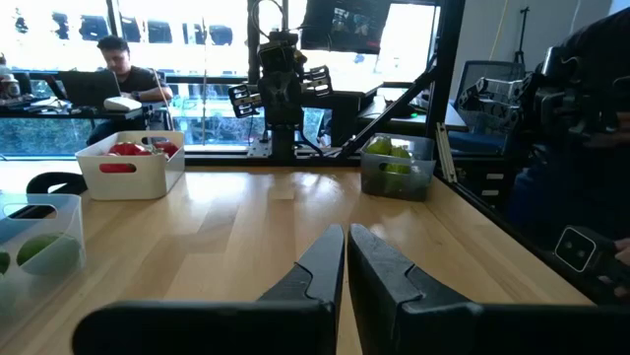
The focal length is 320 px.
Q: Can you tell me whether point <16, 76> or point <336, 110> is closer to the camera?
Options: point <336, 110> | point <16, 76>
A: point <336, 110>
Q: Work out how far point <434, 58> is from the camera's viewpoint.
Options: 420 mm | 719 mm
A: 719 mm
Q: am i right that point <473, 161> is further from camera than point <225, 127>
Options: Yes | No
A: No
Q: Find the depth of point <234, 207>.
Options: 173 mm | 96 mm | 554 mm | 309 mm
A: 554 mm
